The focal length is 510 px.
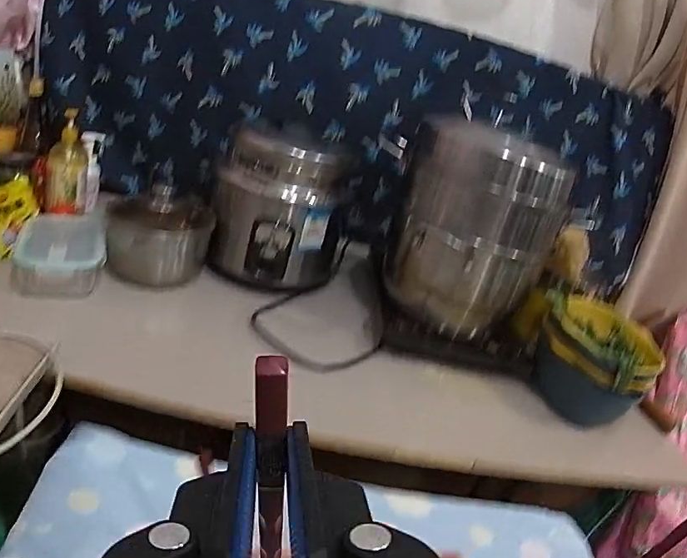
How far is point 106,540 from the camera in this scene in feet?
1.326

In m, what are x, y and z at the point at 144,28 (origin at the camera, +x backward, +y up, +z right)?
(-0.926, 0.534, -0.399)

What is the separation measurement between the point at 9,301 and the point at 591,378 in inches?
35.16

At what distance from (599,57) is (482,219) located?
716 mm

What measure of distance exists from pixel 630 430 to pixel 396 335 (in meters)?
0.485

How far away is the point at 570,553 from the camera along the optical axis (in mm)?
554

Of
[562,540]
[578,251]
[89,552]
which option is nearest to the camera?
[89,552]

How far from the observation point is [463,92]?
100.1 cm

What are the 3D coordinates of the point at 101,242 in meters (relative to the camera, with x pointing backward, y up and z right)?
(-0.750, 0.061, -0.383)

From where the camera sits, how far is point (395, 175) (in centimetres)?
108.9

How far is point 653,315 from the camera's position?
1.068 meters

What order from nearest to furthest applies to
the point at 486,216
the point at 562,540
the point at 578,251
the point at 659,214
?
the point at 562,540 < the point at 486,216 < the point at 578,251 < the point at 659,214

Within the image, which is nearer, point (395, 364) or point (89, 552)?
point (89, 552)

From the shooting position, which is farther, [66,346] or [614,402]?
[614,402]

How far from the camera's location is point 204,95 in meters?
1.003

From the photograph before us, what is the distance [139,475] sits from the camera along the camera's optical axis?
1.617 feet

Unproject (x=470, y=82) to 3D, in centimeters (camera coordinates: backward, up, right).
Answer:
(-99.1, 40.5, 27.2)

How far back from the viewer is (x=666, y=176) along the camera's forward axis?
3.175 ft

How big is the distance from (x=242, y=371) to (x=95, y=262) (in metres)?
0.278

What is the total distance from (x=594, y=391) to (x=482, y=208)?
0.334 metres

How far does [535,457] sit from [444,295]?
0.285 m

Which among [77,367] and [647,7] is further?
[647,7]

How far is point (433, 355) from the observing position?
32.24 inches
